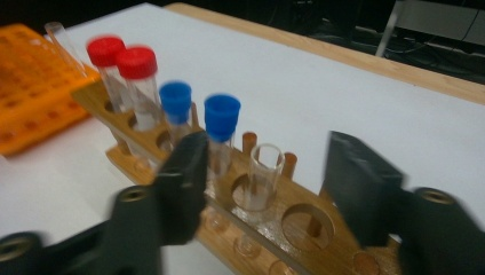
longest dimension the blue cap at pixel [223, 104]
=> approximately 22 millimetres
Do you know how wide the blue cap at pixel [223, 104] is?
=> approximately 14 millimetres
